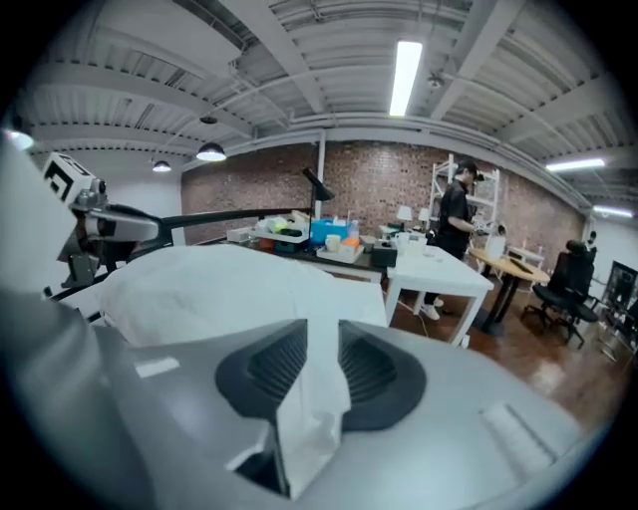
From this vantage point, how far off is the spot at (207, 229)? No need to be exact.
approx. 4.2m
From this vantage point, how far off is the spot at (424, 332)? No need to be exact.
approx. 1.2m
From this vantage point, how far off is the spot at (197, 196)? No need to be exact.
approx. 4.1m
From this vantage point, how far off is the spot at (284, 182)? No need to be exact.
approx. 3.1m
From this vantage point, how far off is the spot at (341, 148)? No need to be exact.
approx. 2.6m
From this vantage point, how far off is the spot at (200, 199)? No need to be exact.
approx. 4.1m
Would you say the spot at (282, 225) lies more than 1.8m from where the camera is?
no
